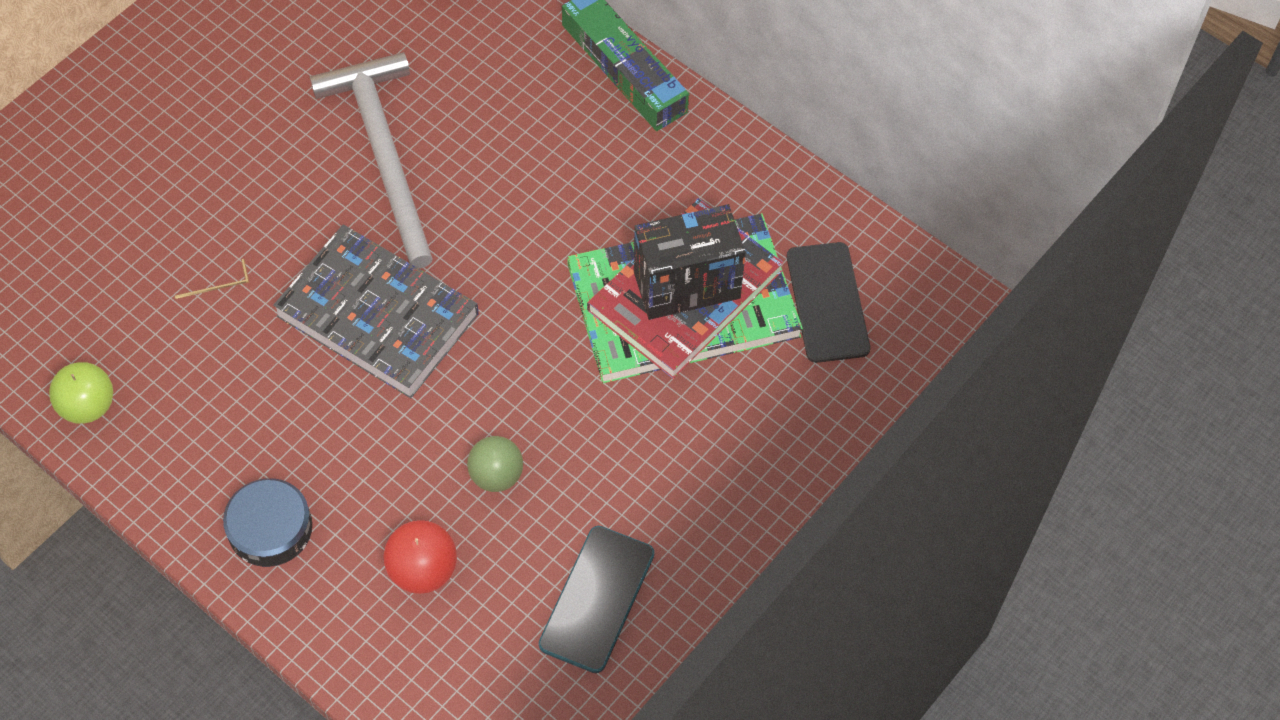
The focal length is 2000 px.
real distance the book near (376, 310) to the ball near (495, 464) (centimetres) = 24
est. distance the box near (688, 261) to the phone near (828, 302) (centimetres) = 20
measured depth of the ball near (495, 464) (centimetres) = 200
the phone near (828, 302) range from camera (centimetres) = 214
the book near (376, 310) distance from lens (centimetres) = 211
pixel (382, 119) distance from viewpoint (centimetres) = 223
